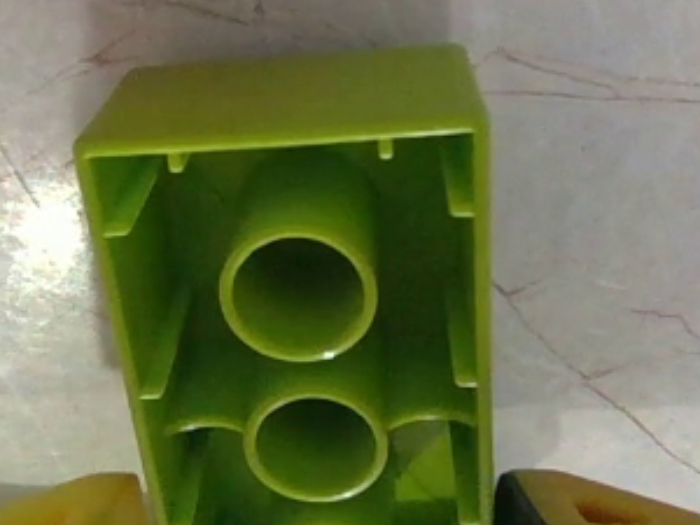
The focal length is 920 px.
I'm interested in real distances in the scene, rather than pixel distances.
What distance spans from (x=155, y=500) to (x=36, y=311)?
1.15 inches

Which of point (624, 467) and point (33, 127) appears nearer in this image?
point (33, 127)

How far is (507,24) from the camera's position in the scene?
0.086 m

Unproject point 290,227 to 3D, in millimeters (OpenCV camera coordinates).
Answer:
(-5, -3, 73)

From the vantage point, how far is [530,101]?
0.296 feet

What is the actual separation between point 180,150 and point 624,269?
5.3cm

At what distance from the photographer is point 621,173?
0.094m

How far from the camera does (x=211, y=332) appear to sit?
9.3cm

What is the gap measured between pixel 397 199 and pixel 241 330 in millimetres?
20

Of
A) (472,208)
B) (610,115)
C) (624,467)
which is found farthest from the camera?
(624,467)

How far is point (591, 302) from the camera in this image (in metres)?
0.102

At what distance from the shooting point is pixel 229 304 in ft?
0.249

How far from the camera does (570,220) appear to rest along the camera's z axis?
9.7 centimetres

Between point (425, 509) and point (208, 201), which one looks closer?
point (208, 201)

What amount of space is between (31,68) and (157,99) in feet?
0.062

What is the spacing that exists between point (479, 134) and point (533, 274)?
0.120 ft

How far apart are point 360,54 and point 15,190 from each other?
0.131ft

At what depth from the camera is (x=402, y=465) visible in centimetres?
10.6

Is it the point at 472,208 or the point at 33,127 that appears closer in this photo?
the point at 472,208

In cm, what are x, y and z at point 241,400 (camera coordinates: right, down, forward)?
(-1.0, 1.3, 8.7)

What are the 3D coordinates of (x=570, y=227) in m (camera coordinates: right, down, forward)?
(0.023, -0.004, 0.097)

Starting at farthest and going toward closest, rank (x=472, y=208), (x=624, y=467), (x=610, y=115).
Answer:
(x=624, y=467), (x=610, y=115), (x=472, y=208)

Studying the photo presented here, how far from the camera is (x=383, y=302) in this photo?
92mm
